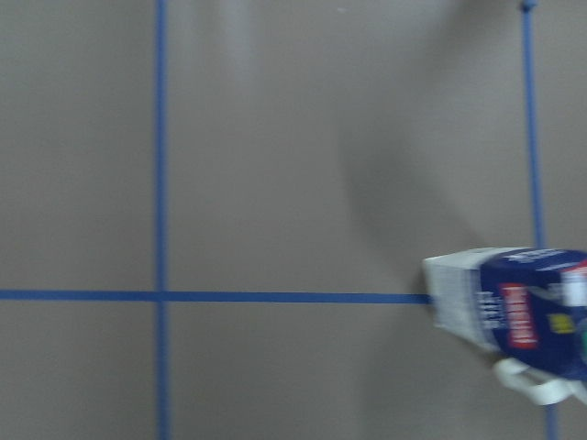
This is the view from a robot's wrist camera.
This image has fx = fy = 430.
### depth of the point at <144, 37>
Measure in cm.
44.3 centimeters

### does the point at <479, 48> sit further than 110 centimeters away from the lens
No

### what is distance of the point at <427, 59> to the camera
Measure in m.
0.455 meters

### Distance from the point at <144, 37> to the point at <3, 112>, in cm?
16.3 centimeters

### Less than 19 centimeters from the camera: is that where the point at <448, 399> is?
No

